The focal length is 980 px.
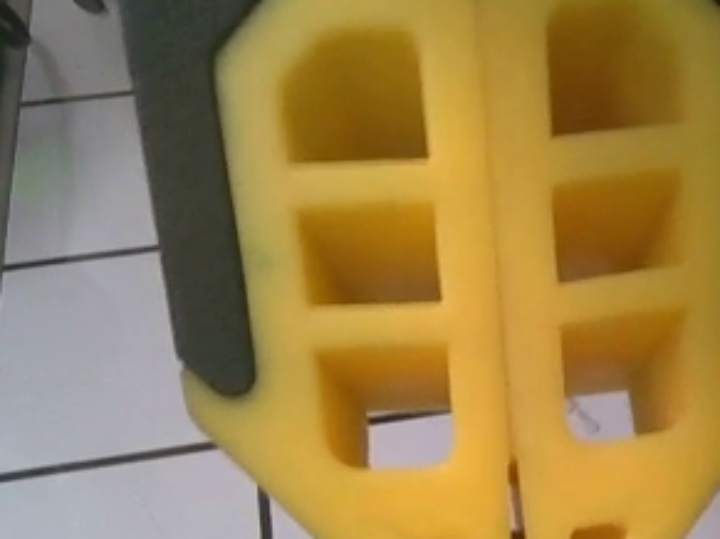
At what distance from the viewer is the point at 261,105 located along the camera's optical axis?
0.077 metres

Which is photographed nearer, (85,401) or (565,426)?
(565,426)

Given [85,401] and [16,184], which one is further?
[16,184]

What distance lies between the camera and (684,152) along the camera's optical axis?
74mm

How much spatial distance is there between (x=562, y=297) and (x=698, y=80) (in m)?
0.020

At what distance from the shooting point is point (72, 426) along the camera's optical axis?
1.227ft

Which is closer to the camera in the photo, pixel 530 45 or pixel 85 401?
pixel 530 45

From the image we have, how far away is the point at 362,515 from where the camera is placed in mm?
79

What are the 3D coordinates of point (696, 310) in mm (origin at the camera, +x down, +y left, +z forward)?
(3, -27, 75)

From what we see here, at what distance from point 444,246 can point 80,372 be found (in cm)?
33.5

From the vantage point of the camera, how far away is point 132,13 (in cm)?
7.7

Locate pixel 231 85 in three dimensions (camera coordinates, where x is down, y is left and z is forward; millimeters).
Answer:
(-13, 9, 77)

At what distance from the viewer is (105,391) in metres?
0.382

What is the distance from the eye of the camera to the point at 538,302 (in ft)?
0.250

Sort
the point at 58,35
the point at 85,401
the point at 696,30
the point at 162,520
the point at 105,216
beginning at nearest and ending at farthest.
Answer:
1. the point at 696,30
2. the point at 162,520
3. the point at 85,401
4. the point at 105,216
5. the point at 58,35

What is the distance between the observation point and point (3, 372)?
0.393m

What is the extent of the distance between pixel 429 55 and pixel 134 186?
390mm

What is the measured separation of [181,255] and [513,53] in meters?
0.030

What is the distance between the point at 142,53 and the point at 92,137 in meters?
0.412

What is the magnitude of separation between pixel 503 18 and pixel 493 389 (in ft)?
0.092

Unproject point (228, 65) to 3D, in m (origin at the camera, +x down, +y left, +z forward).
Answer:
(-0.015, 0.009, 0.077)

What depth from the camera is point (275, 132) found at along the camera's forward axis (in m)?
0.077

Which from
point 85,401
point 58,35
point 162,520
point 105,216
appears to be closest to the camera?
point 162,520
